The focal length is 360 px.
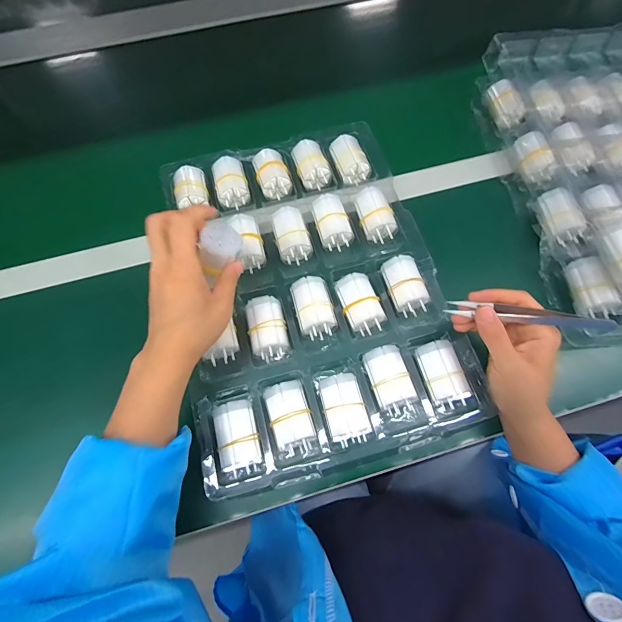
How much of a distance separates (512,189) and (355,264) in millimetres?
226

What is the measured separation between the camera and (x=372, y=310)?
368 mm

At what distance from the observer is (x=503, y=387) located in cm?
31.4

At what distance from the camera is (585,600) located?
8.24 inches

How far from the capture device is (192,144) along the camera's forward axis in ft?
1.885

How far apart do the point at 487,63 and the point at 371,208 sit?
0.283 m

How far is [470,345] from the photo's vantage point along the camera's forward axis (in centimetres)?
36.2

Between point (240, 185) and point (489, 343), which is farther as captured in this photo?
point (240, 185)

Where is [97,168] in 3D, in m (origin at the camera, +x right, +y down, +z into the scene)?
(-0.303, -0.202, 0.511)

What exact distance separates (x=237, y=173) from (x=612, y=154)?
45.9cm

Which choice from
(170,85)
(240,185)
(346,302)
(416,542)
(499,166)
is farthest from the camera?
(170,85)

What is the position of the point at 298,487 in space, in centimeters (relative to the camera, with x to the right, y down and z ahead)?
(-1.1, 16.5, 33.6)

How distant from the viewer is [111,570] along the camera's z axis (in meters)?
0.225

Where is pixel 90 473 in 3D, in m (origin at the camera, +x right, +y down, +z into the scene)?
(-0.149, 0.110, 0.245)

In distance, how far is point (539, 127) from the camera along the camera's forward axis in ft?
1.504

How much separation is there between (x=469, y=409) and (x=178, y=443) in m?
0.267

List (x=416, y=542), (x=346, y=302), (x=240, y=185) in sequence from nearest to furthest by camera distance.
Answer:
(x=416, y=542) → (x=346, y=302) → (x=240, y=185)

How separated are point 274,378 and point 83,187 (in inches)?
15.27

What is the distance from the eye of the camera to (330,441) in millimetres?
331

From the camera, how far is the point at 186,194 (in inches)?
16.57

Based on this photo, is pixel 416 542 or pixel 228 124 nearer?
pixel 416 542

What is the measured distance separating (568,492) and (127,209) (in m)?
0.620
